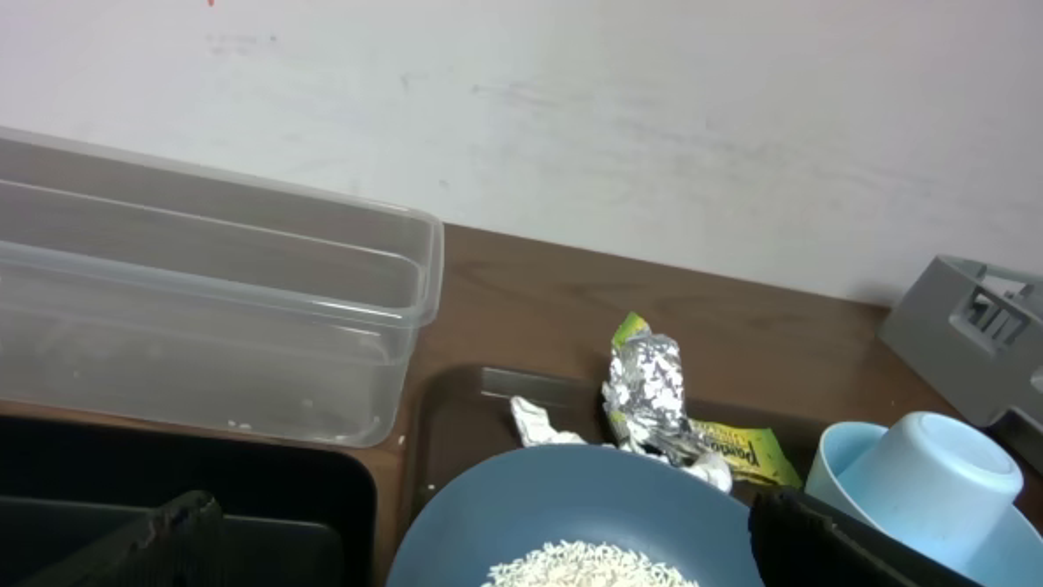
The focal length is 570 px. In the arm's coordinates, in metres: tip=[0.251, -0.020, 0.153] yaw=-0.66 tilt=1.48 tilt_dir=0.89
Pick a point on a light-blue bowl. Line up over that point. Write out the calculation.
Light-blue bowl: pixel (1001, 568)
Where the gripper would land: below the image
Error right in the image ≈ 0.318 m
Error up in the image ≈ 0.128 m
Image right, in the arm's axes = (cos(yaw), sin(yaw)) = (cos(-0.66), sin(-0.66)) = (0.790, -0.613)
Image up, in the arm's axes = (-sin(yaw), cos(yaw)) = (0.613, 0.790)
Move = error right · image right + error up · image up = 0.318 · (0.790, -0.613) + 0.128 · (0.613, 0.790) = (0.330, -0.094) m
Goal = tip + move = (0.251, -0.020) + (0.330, -0.094) = (0.581, -0.114) m
Length of the move = √(0.330² + (-0.094)²) = 0.343 m
Lined up before moving (within 0.02 m)? 0.343 ≥ 0.02, so no
